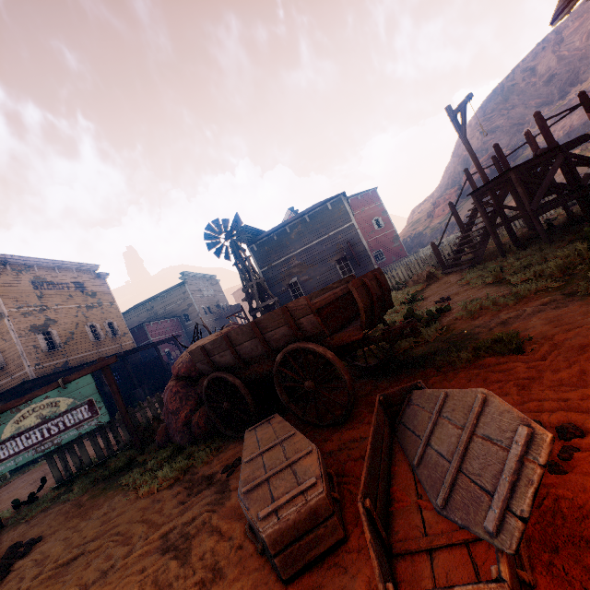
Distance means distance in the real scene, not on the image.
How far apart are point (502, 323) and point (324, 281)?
1718 centimetres

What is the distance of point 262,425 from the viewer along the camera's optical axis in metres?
3.68

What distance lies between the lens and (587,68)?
44875 mm

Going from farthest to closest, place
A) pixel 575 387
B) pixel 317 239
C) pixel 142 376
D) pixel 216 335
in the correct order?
pixel 142 376 > pixel 317 239 > pixel 216 335 > pixel 575 387

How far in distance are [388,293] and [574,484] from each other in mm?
2886

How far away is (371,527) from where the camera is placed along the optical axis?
1603 mm

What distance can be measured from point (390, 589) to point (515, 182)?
10174 millimetres

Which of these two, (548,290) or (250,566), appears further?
(548,290)

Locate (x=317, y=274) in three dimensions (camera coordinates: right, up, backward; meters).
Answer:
(1.66, 1.52, -21.64)

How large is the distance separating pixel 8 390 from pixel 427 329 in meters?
18.0

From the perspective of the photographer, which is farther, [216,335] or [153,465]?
[216,335]

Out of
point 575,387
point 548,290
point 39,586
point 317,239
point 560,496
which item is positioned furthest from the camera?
point 317,239

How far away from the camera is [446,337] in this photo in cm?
487

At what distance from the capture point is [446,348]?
443 cm

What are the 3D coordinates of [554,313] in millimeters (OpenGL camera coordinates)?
(3416, -249, -3883)

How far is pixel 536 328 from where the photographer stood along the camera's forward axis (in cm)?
369

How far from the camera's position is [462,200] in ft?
161

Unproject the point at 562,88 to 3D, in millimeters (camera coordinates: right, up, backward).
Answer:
(43688, 33763, -48125)

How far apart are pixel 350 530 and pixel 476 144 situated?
249 ft

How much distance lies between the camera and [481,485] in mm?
1368

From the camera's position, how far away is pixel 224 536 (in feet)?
8.29

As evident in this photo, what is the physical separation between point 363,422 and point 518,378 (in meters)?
1.63

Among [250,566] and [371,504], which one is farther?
[250,566]
